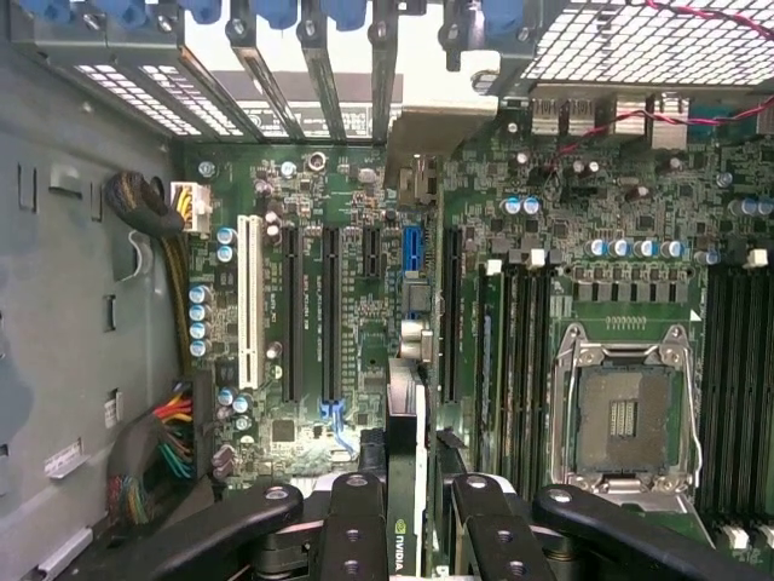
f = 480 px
Can you tell me which is farther away, the processor socket or the gpu?
(A) the gpu (B) the processor socket
B
How wide is the processor socket from the gripper's point of view?
(A) 13.2 centimetres (B) 7.8 centimetres
B
Taking depth into account, what's the distance between the gpu at [404, 425] and the processor socket at [622, 418]?
(A) 17.7 centimetres (B) 10.0 centimetres
A
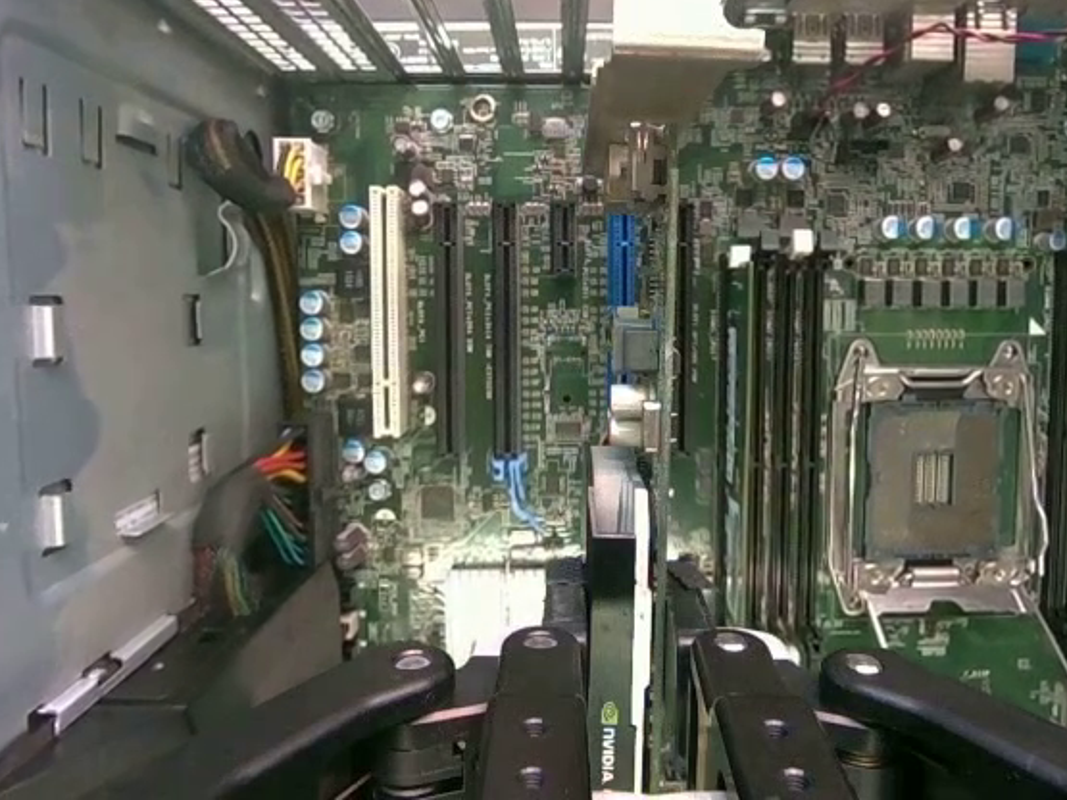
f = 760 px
Can you tell me which is farther away, the CPU socket or the gpu?
(A) the CPU socket (B) the gpu
A
How wide is the CPU socket from the gripper's point of view?
(A) 42.6 centimetres (B) 13.9 centimetres (C) 8.0 centimetres (D) 24.3 centimetres
C
Taking depth into account, what's the distance between the gpu at [618, 572] and the motherboard at [552, 383]?
(A) 9.1 centimetres (B) 14.7 centimetres (C) 5.6 centimetres (D) 3.5 centimetres
B
